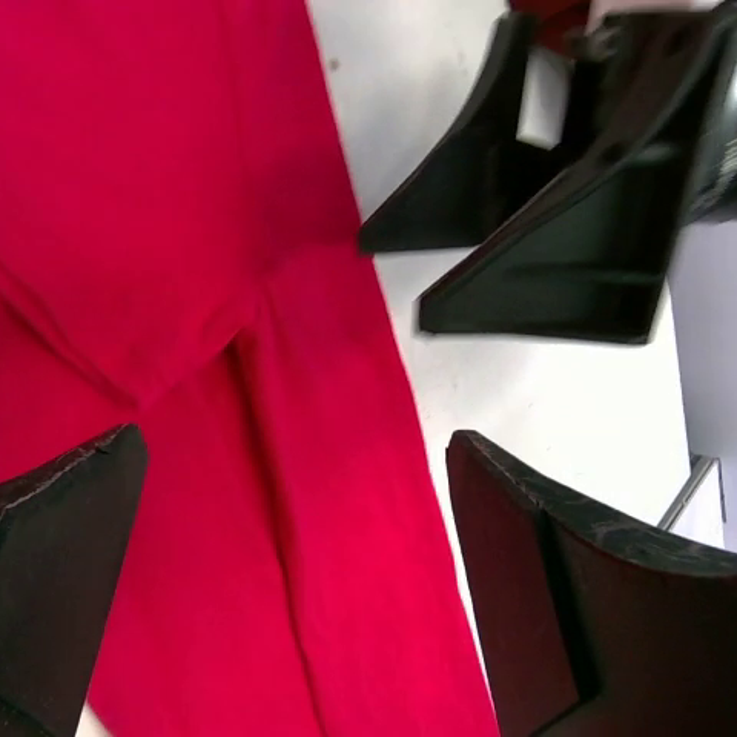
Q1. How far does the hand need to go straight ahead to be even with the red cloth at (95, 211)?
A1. 10.2 cm.

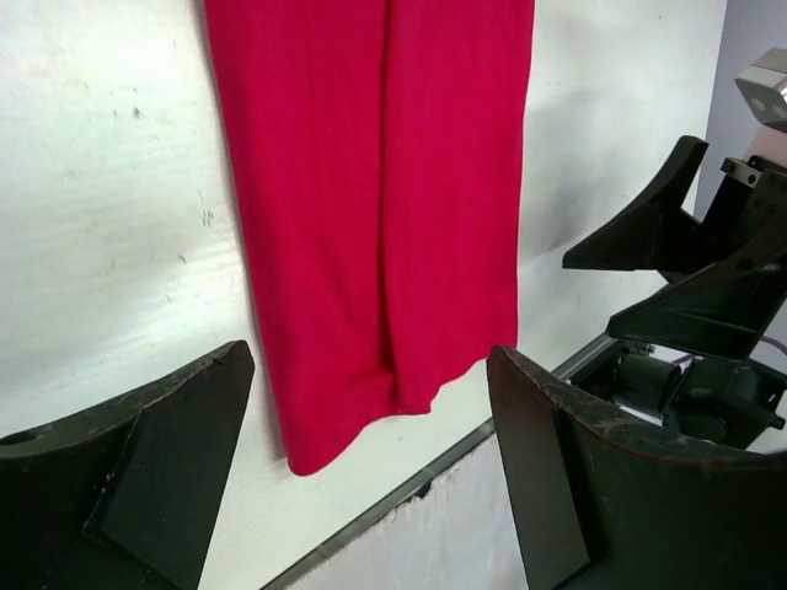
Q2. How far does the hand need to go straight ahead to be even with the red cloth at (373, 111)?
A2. 13.8 cm.

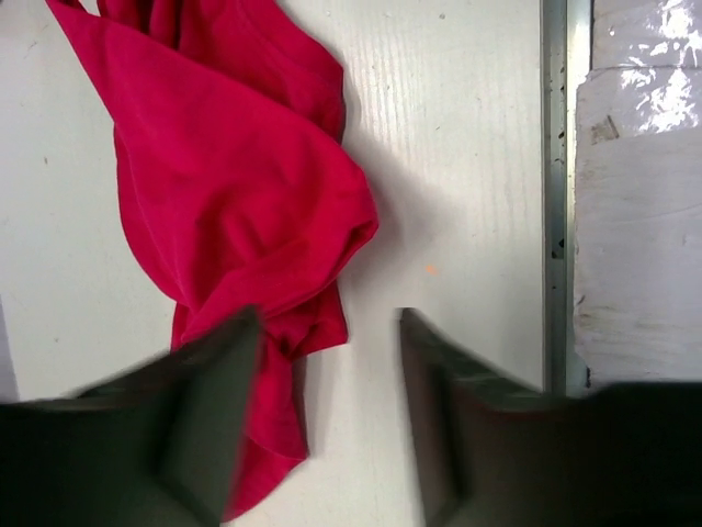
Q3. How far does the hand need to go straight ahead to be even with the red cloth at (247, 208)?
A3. 8.9 cm.

